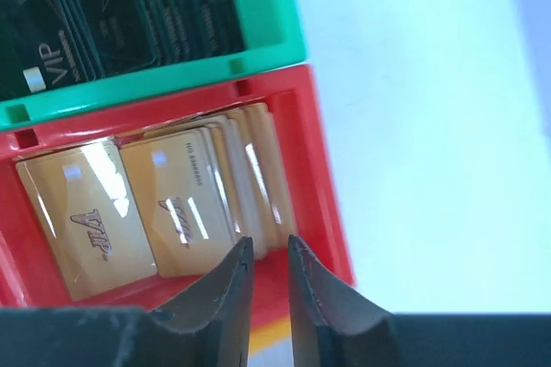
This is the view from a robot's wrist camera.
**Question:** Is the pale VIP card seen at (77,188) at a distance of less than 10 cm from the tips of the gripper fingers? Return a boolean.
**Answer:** False

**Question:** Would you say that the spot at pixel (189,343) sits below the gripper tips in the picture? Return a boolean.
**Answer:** True

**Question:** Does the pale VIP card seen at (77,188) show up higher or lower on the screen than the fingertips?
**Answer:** Higher

